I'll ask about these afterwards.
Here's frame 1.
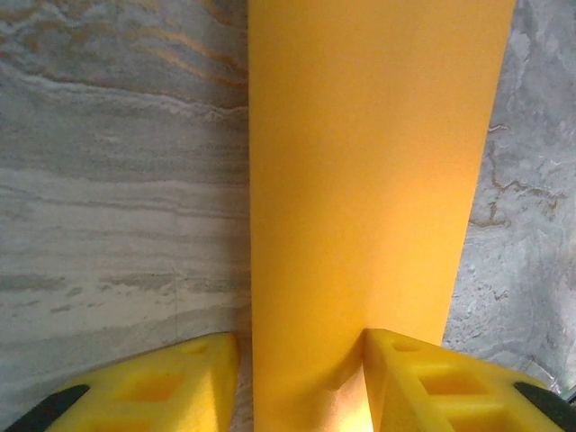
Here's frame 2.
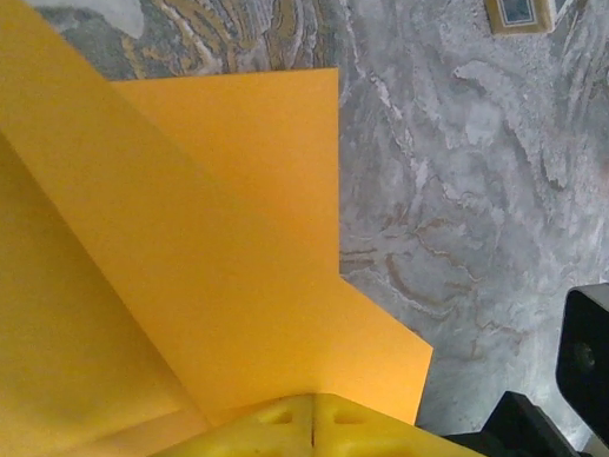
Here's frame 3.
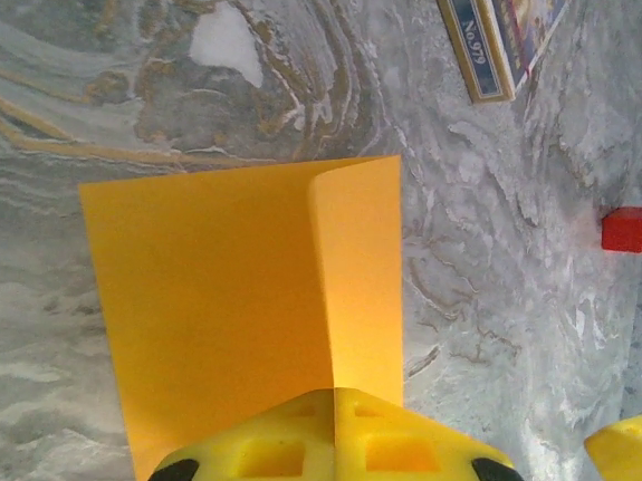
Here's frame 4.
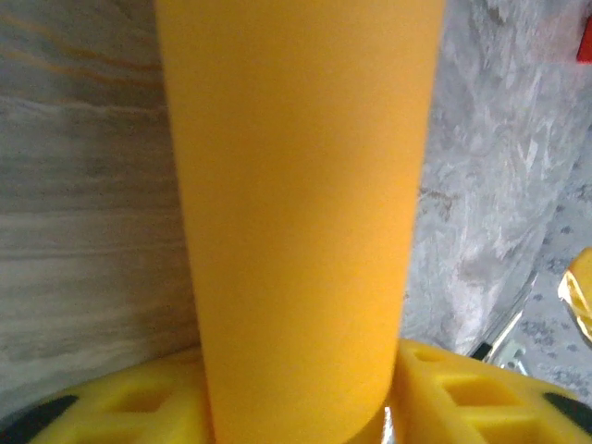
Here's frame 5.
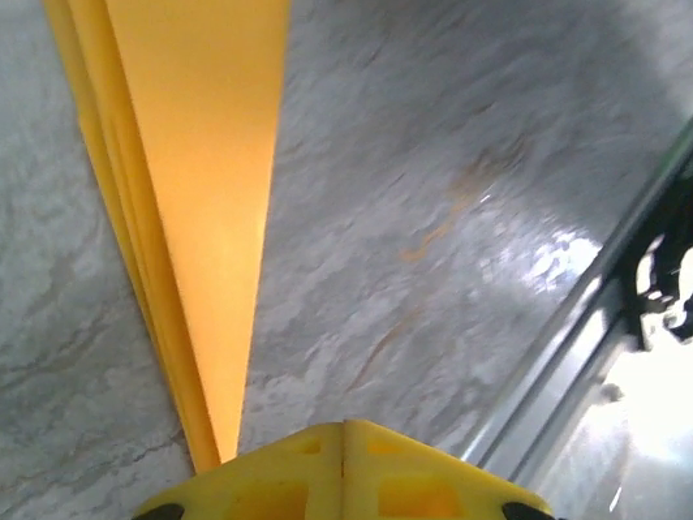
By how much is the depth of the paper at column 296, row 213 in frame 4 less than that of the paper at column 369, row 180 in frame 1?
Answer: 1.4 inches
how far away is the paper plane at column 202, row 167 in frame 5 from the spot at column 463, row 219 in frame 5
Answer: 3.6 inches
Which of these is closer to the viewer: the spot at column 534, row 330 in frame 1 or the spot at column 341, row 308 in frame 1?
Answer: The spot at column 341, row 308 in frame 1
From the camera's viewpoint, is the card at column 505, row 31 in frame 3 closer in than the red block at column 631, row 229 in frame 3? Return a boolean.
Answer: True
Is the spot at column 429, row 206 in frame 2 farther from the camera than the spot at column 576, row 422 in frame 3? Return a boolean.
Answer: False
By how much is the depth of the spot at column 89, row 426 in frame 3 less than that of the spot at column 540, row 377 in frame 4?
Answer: 18.8 inches
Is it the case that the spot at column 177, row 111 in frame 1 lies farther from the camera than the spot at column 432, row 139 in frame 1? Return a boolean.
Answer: False
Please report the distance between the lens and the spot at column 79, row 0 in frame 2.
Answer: 2.9 inches
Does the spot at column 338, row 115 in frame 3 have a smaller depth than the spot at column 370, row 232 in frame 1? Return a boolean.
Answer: False
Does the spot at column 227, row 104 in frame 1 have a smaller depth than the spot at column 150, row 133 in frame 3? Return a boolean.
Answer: True
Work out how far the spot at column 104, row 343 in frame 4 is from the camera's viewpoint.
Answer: 2.7 inches
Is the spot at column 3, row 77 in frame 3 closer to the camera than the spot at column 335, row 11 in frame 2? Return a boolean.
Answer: True
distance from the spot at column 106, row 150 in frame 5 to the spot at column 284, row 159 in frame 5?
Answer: 1.6 inches
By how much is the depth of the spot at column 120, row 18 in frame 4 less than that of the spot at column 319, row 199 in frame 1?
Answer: 1.0 inches
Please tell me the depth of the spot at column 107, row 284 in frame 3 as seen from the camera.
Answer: 3.8 inches
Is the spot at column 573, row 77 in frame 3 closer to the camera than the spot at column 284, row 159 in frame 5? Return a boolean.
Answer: False
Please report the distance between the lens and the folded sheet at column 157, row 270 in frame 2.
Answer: 2.5 inches
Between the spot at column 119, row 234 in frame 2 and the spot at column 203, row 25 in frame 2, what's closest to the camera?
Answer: The spot at column 119, row 234 in frame 2
